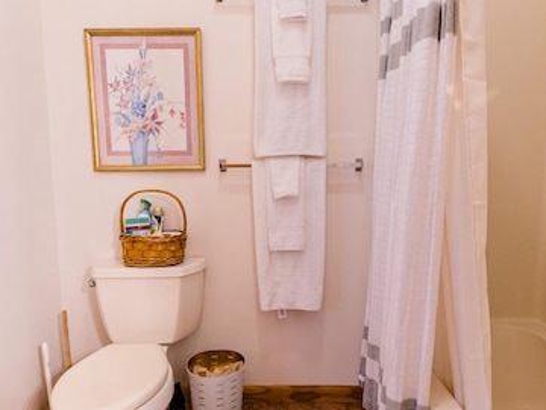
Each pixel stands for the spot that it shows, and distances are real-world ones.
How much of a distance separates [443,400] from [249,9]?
5.39 feet

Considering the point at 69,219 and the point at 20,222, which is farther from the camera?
the point at 69,219

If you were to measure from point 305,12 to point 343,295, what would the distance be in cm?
124

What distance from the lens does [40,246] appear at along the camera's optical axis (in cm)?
153

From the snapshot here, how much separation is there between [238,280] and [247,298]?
3.9 inches

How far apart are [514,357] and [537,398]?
0.16 metres

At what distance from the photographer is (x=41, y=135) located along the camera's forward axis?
157 centimetres

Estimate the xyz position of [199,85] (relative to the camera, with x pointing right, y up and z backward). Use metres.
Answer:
(-0.33, 0.52, -1.63)

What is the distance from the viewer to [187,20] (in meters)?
1.62

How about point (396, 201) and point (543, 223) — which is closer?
point (396, 201)

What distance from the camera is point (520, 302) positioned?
1726 millimetres

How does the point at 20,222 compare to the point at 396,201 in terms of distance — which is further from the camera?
the point at 20,222

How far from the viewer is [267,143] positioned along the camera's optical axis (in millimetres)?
1608

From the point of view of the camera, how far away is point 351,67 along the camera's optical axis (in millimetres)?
1675

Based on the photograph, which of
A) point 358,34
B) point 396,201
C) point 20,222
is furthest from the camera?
point 358,34

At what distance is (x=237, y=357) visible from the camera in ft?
5.56

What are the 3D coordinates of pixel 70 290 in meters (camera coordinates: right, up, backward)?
(-0.97, -0.41, -1.68)

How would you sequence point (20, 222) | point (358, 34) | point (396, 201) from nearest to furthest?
point (396, 201) → point (20, 222) → point (358, 34)

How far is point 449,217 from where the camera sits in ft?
3.42

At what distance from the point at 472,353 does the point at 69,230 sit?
5.44ft

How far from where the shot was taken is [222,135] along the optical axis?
1678mm

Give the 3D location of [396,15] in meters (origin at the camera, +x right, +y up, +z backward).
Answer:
(0.43, 0.66, -1.36)

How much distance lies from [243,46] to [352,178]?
0.76m
